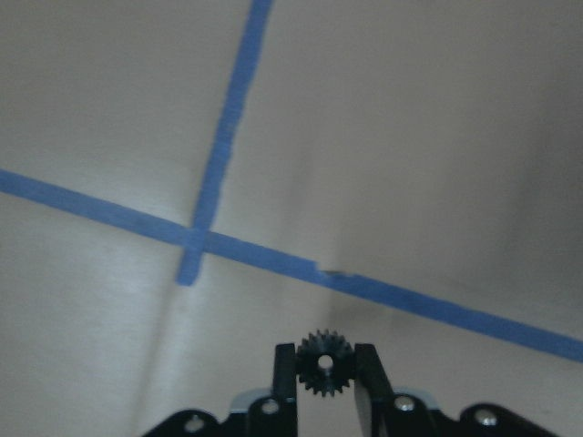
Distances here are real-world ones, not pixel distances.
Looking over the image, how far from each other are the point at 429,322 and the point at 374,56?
122mm

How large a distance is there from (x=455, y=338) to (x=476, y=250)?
0.041 m

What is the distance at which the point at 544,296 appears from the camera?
19.1 centimetres

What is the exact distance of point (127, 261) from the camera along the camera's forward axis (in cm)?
19.3

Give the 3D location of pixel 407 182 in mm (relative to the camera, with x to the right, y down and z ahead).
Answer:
(51, -16, 190)

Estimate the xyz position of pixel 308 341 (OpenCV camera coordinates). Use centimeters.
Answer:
(0.5, 4.2, 14.5)

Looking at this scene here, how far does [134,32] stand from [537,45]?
0.179 metres

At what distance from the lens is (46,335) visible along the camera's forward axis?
0.196 meters

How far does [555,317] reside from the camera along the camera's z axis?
19.1cm

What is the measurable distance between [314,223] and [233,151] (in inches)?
1.92

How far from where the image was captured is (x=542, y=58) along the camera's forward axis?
0.186 m

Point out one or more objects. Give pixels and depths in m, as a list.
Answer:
- bearing gear (324, 362): 0.142 m

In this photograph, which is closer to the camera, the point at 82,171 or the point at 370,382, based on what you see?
the point at 370,382

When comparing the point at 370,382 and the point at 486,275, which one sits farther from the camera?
the point at 486,275

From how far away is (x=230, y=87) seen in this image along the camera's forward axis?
7.44 inches

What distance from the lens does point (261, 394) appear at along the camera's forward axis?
11.9 cm

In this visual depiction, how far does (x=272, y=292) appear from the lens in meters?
0.193

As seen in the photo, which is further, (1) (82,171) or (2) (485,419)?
(1) (82,171)
